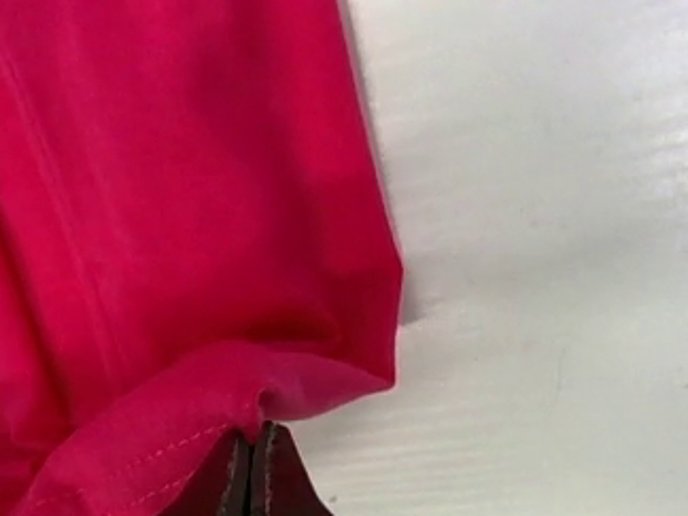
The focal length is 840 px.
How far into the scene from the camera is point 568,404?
194mm

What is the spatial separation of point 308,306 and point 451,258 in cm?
3.3

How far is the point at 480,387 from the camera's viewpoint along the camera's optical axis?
0.20 metres

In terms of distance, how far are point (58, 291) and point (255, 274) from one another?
2.13 inches

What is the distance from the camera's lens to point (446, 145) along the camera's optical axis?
0.18 meters

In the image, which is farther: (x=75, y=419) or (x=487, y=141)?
(x=75, y=419)

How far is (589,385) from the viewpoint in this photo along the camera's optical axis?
19.2 centimetres

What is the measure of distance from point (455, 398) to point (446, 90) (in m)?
0.07

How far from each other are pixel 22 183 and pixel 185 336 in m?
0.05

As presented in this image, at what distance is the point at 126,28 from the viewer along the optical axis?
175mm

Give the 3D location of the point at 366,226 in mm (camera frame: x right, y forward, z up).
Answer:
(5, 186, 7)

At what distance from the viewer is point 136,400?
0.563 feet

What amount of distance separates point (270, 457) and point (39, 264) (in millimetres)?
106

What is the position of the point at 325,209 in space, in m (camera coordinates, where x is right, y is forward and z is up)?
(-0.004, 0.185, 0.010)

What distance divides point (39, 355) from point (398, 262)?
0.10 m

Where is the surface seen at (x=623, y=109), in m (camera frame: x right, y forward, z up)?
(0.054, 0.171, 0.029)

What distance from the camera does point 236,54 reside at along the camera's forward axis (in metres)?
0.18

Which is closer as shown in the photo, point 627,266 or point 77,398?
point 627,266

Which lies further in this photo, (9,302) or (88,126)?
(9,302)

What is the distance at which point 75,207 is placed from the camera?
0.19 m

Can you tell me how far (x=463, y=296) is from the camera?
0.19 metres
